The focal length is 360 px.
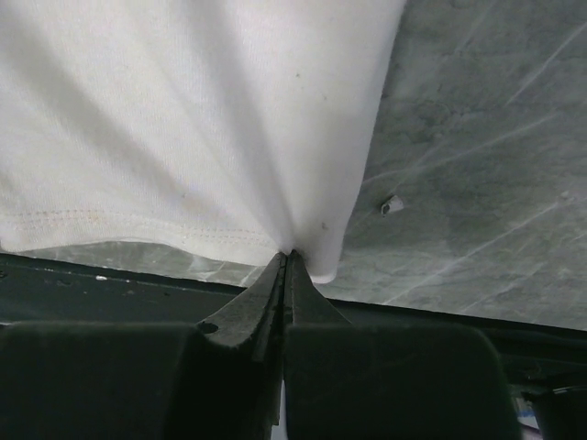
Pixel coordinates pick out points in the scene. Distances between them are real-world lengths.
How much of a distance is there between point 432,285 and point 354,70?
11.8 centimetres

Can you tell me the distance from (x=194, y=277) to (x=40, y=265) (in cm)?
7.8

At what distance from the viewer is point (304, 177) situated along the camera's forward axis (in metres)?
0.12

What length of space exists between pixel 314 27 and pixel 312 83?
1.4 centimetres

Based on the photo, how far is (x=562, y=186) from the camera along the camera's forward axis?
12.1 centimetres

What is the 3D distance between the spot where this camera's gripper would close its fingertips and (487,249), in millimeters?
83

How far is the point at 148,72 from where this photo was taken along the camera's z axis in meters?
0.10

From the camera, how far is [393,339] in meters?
0.03

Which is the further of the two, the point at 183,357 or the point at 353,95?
the point at 353,95

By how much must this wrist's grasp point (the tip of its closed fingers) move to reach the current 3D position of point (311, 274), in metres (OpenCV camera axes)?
(0.010, 0.006, 0.006)

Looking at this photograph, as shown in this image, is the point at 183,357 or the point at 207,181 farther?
the point at 207,181

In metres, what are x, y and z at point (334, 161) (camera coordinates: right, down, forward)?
(0.010, -0.018, 0.113)

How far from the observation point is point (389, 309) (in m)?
0.19

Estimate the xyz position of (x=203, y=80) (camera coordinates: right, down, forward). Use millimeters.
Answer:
(-26, -36, 95)

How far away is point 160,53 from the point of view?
0.299 feet

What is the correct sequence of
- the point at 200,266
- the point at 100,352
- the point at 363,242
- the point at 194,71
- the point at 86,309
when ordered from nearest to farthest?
the point at 100,352, the point at 194,71, the point at 363,242, the point at 200,266, the point at 86,309

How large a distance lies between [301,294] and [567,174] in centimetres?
9.6

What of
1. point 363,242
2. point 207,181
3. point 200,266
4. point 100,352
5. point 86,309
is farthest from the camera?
point 86,309

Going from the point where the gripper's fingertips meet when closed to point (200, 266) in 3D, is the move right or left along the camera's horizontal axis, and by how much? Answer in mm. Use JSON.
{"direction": "left", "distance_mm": 42}

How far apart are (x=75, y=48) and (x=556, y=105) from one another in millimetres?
131

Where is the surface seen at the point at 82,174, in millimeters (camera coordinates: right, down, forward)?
(-77, -15, 126)

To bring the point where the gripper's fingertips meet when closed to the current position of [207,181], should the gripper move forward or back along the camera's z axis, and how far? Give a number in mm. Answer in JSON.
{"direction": "back", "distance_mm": 25}

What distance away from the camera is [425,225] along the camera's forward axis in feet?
0.46

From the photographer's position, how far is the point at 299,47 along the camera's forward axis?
0.292ft

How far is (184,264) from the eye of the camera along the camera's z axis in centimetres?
17.1

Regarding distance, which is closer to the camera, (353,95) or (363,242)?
(353,95)
